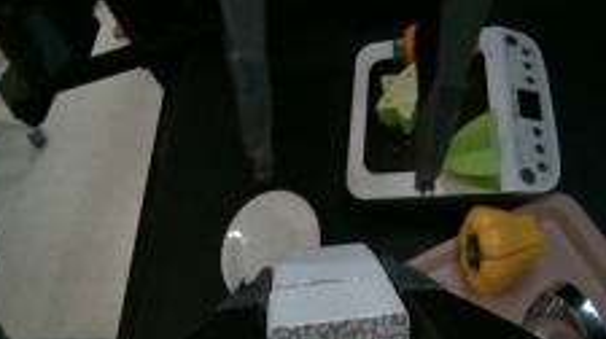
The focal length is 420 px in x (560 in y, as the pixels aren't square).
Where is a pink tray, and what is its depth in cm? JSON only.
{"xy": [604, 294], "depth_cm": 32.6}
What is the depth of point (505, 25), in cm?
47.2
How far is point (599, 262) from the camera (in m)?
0.327
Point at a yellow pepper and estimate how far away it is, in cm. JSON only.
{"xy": [499, 240], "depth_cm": 32.3}
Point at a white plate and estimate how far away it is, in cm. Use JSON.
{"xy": [267, 235], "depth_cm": 43.2}
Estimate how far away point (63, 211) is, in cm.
145.8
